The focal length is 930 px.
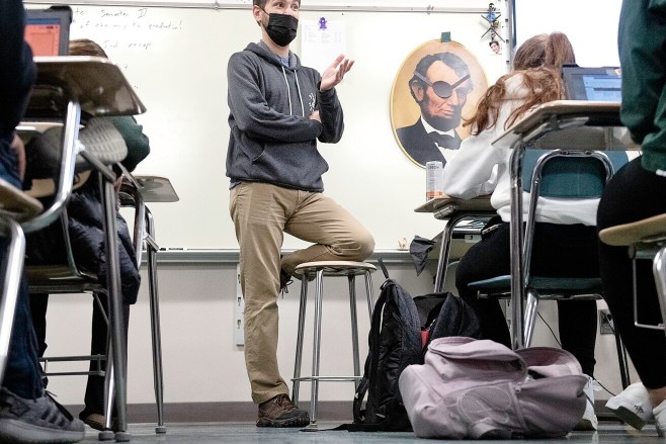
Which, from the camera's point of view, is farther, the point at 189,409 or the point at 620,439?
the point at 189,409

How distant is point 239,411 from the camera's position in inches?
161

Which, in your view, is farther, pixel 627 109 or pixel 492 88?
pixel 492 88

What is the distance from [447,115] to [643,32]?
2.68 meters

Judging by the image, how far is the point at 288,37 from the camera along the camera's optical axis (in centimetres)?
363

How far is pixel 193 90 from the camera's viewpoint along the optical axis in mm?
4233

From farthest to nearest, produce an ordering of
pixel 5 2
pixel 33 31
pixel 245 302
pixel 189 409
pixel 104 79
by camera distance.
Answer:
pixel 189 409
pixel 245 302
pixel 33 31
pixel 104 79
pixel 5 2

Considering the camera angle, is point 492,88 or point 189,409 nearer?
point 492,88

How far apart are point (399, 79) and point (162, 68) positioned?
109cm

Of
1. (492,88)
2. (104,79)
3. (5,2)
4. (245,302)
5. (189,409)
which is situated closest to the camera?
(5,2)

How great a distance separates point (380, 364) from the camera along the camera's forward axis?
260cm

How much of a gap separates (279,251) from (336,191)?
0.83 meters

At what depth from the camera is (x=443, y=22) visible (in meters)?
4.37

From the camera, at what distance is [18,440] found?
1694 mm

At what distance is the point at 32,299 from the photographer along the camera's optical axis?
9.60ft

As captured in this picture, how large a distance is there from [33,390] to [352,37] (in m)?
2.89

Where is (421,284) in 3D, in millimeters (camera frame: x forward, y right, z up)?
(4210, 401, -284)

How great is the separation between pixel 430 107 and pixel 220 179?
103 cm

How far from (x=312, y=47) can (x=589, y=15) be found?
1335 mm

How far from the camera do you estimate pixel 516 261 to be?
7.84 ft

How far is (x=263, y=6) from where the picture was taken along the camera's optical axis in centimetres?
366

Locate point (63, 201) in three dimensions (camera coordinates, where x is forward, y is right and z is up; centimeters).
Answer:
(166, -48, 4)

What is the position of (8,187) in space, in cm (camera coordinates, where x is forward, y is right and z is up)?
(136, -48, 5)
